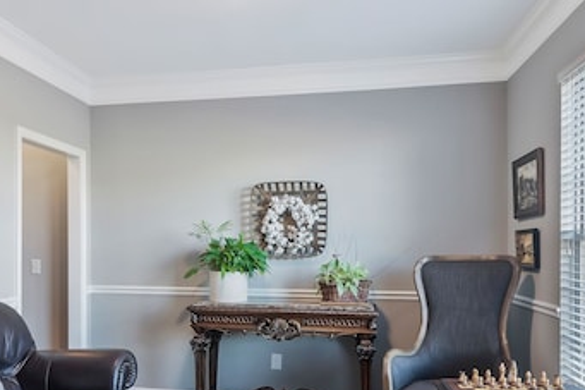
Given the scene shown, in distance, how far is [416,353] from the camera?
304cm

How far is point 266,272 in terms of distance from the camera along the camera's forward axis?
3.84 m

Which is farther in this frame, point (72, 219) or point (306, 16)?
point (72, 219)

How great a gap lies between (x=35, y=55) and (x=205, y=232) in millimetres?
1724

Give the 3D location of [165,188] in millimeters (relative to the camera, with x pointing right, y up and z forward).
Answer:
(-1054, 44, 4047)

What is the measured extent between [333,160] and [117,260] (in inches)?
76.5

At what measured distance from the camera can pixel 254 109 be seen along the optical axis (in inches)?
158

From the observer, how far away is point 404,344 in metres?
3.74

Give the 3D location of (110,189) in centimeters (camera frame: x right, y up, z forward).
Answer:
(-154, 3, 410)

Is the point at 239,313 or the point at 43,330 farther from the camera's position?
the point at 43,330

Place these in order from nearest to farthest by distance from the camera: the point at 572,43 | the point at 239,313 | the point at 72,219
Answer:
the point at 572,43
the point at 239,313
the point at 72,219

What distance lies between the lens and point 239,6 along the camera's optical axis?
2938 millimetres

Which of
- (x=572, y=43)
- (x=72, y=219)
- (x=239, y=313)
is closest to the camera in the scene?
(x=572, y=43)

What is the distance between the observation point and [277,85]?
13.1ft

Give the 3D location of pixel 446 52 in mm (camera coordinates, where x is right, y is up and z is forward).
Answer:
(1050, 961, 3736)

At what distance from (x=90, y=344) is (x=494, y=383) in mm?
3169

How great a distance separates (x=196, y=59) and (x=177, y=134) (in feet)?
2.16

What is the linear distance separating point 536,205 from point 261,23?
197 centimetres

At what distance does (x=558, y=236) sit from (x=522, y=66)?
1256 mm

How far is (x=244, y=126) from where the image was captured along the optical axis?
402 centimetres

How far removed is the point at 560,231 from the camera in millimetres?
2820

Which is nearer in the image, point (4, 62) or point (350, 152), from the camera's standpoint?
point (4, 62)

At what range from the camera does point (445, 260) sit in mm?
3218
